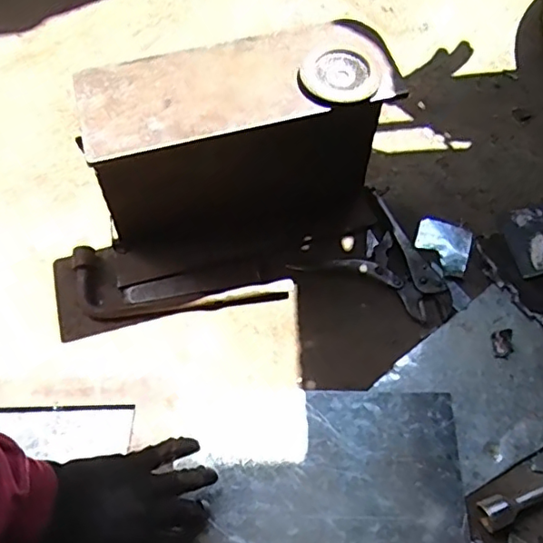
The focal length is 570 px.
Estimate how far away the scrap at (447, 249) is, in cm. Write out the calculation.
Opposite edges: (414, 241), (469, 254)
Real span ≈ 7.7 cm
Span in the image = sqrt((469 - 414)^2 + (254 - 241)^2) = 57 px
Depth = focal length * real span / span in the image = 570 * 7.7 / 57 = 77.0 cm
